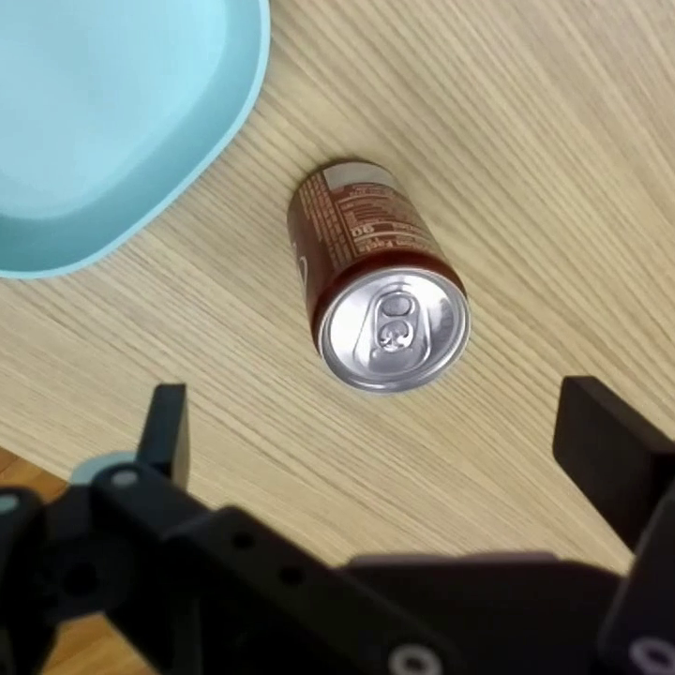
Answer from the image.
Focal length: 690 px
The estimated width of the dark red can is 5.3 centimetres.
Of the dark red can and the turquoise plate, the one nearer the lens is the dark red can.
